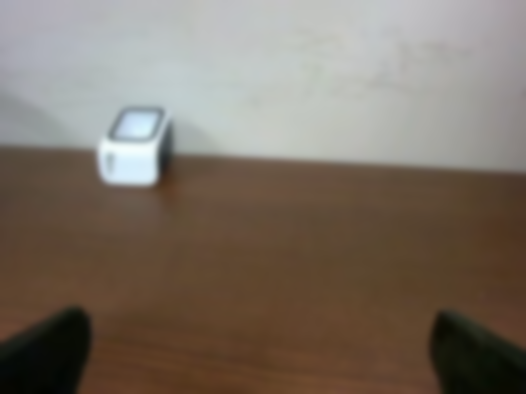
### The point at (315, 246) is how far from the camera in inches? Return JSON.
{"answer_in": 16.1}

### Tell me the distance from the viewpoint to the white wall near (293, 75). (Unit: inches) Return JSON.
{"answer_in": 22.3}

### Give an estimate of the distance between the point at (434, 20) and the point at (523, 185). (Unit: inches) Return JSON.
{"answer_in": 11.4}

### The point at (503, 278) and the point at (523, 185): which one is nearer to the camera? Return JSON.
{"answer": "point at (503, 278)"}

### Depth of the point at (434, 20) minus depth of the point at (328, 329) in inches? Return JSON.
{"answer_in": 7.8}

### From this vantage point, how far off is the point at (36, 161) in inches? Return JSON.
{"answer_in": 24.4}

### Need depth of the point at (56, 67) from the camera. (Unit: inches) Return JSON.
{"answer_in": 23.8}

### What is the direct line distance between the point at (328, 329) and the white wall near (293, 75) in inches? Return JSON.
{"answer_in": 15.8}

